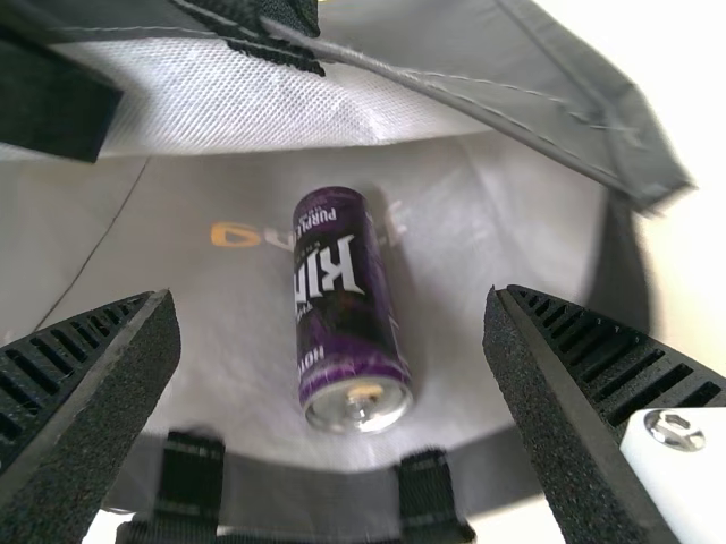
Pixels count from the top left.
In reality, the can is 5.1 cm wide.
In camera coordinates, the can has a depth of 20.7 cm.
